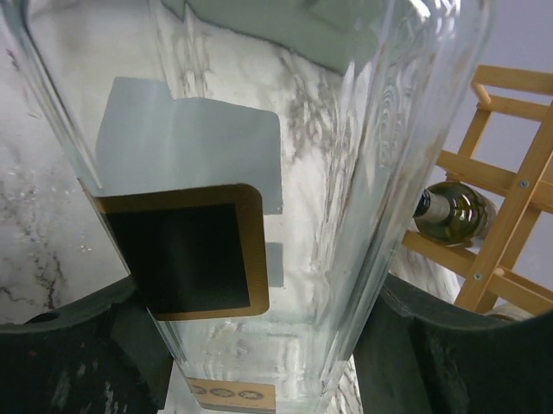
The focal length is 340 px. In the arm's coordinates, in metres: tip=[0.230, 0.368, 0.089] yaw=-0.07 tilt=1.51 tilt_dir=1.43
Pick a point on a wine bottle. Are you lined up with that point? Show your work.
Wine bottle: pixel (454, 215)
Where the gripper would land if lowered vertically: (173, 296)
Gap right in the picture ≈ 0.251 m
Gap up in the picture ≈ 0.128 m
Picture right, in the arm's axes = (cos(yaw), sin(yaw)) = (cos(-0.07), sin(-0.07)) = (0.998, -0.070)
Picture up, in the arm's axes = (-sin(yaw), cos(yaw)) = (0.070, 0.998)
Move = gap right × picture right + gap up × picture up = 0.251 × (0.998, -0.070) + 0.128 × (0.070, 0.998) = (0.259, 0.110) m
Goal = tip + move = (0.230, 0.368) + (0.259, 0.110) = (0.489, 0.478) m
Distance to move = √(0.259² + 0.110²) = 0.281 m
Lined up (within 0.02 m)? 0.281 ≥ 0.02, so no
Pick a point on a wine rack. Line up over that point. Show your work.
Wine rack: pixel (527, 189)
Where the gripper would land if lowered vertically: (173, 296)
Gap right in the picture ≈ 0.268 m
Gap up in the picture ≈ 0.135 m
Picture right, in the arm's axes = (cos(yaw), sin(yaw)) = (cos(-0.07), sin(-0.07)) = (0.998, -0.070)
Picture up, in the arm's axes = (-sin(yaw), cos(yaw)) = (0.070, 0.998)
Move = gap right × picture right + gap up × picture up = 0.268 × (0.998, -0.070) + 0.135 × (0.070, 0.998) = (0.277, 0.116) m
Goal = tip + move = (0.230, 0.368) + (0.277, 0.116) = (0.507, 0.484) m
Distance to move = √(0.277² + 0.116²) = 0.300 m
Already lined up (within 0.02 m)? 0.300 ≥ 0.02, so no
